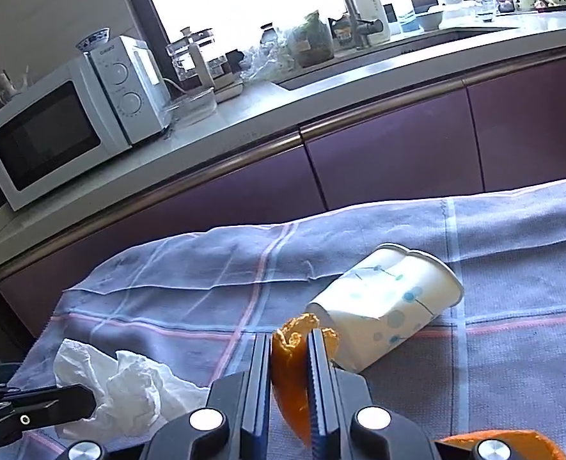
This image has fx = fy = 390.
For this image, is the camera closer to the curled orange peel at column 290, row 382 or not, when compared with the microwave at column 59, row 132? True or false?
true
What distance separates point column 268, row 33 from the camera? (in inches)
44.0
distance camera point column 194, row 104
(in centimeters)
87.1
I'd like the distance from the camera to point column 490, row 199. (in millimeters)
329
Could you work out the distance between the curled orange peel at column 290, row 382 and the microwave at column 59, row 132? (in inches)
35.3
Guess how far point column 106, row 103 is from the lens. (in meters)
0.776
